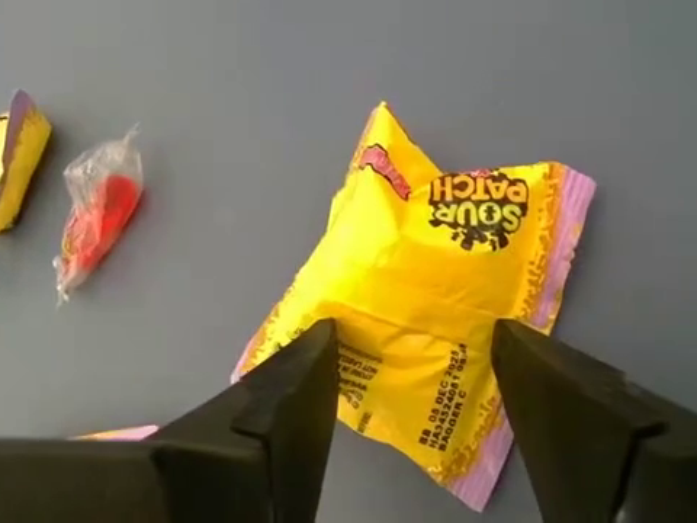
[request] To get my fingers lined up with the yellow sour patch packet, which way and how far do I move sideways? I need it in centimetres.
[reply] 0.3 cm right.
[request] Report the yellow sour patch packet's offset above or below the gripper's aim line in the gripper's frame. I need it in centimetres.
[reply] 1.3 cm up.
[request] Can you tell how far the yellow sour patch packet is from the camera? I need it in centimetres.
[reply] Approximately 10.4 cm.
